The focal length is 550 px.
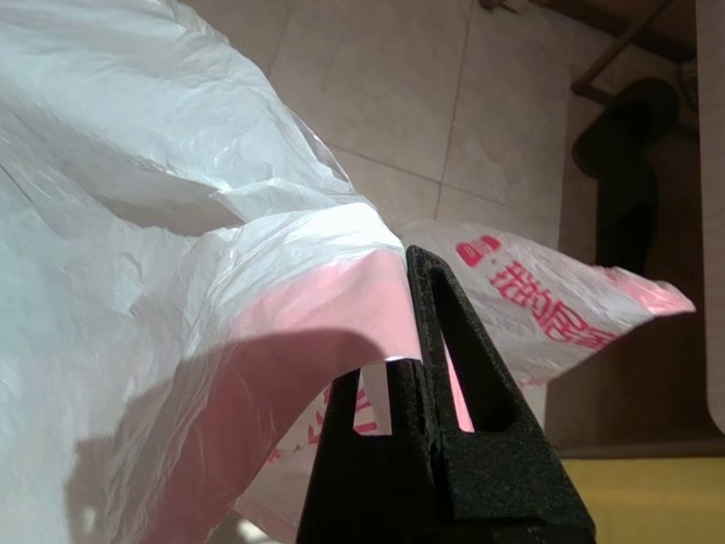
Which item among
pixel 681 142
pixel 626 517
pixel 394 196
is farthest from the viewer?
pixel 681 142

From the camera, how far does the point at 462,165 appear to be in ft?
2.82

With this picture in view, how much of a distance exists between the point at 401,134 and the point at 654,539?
612mm

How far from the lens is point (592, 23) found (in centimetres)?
107.1

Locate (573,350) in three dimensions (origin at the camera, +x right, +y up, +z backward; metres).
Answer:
(0.146, -0.055, -0.386)

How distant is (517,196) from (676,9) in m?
0.49

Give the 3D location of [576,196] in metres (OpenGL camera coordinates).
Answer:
(0.344, 0.121, -0.898)

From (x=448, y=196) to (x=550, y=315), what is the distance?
478 mm

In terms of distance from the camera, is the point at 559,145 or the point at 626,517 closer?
the point at 626,517

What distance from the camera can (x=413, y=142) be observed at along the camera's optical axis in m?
0.85

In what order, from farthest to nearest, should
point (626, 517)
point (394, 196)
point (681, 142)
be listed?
1. point (681, 142)
2. point (394, 196)
3. point (626, 517)

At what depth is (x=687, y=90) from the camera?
3.413 ft

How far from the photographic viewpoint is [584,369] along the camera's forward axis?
0.82m

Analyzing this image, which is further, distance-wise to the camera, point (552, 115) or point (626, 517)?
point (552, 115)

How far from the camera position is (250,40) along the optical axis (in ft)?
2.75

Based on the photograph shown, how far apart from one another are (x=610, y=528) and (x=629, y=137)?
2.162ft

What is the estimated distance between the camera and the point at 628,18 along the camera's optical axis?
3.445 ft

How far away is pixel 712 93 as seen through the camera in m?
0.55

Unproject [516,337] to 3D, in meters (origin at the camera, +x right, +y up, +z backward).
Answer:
(0.111, -0.048, -0.403)

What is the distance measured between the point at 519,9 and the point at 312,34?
0.41m

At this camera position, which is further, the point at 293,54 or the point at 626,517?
the point at 293,54

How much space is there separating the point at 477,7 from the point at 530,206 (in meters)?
0.40

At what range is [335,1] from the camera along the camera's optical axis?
3.002 ft
